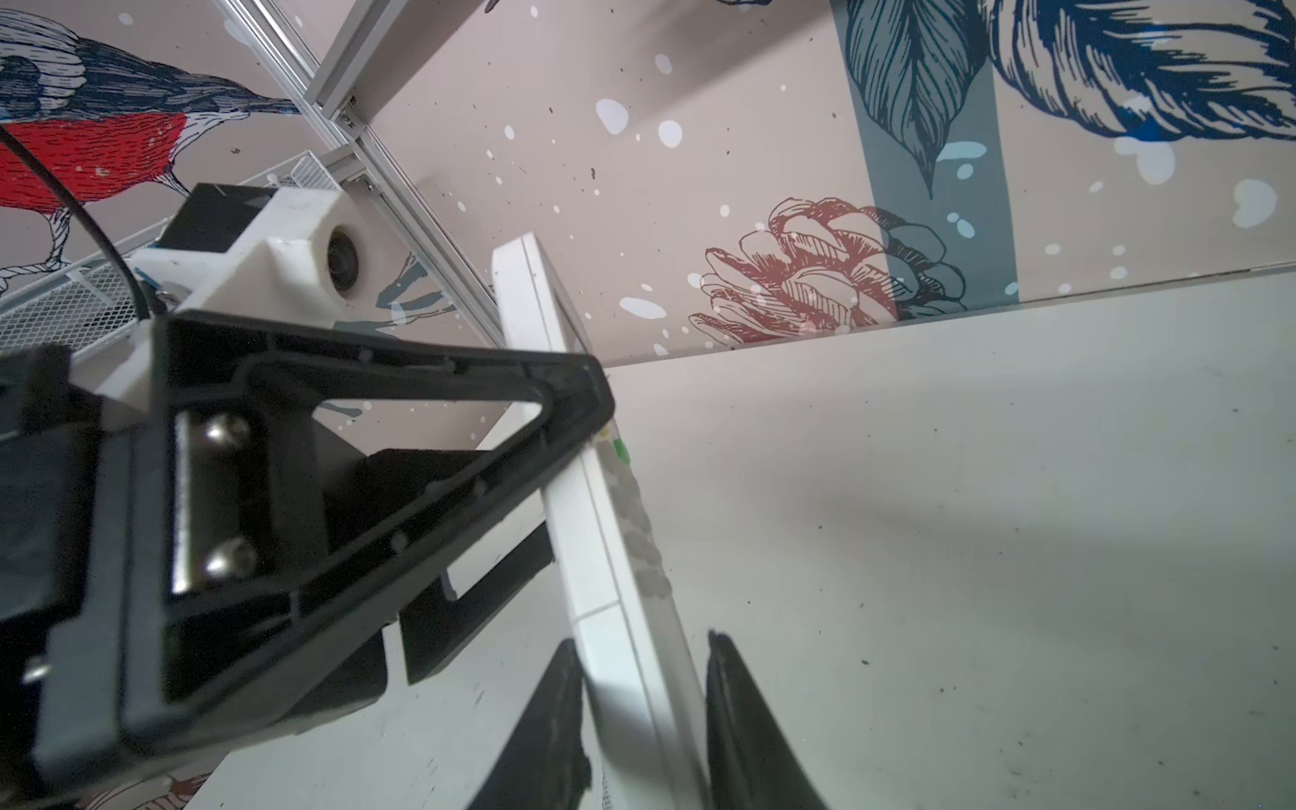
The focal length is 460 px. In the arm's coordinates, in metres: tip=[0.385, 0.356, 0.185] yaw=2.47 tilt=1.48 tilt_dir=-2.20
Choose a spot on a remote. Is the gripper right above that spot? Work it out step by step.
Remote: at (609, 547)
Going straight down, the gripper lands at: (641, 658)
Error right in the picture ≈ 0.004 m
Error up in the picture ≈ 0.010 m
Picture right, in the arm's axes = (cos(yaw), sin(yaw)) = (cos(2.47), sin(2.47)) = (-0.783, 0.622)
Picture up, in the arm's axes = (-sin(yaw), cos(yaw)) = (-0.622, -0.783)
Move = error right × picture right + error up × picture up = 0.004 × (-0.783, 0.622) + 0.010 × (-0.622, -0.783) = (-0.009, -0.005) m
Goal = tip + move = (0.385, 0.356) + (-0.009, -0.005) = (0.376, 0.351) m
Distance to move = √((-0.009)² + (-0.005)²) = 0.010 m
Lined up (within 0.02 m)? 0.010 < 0.02, so yes
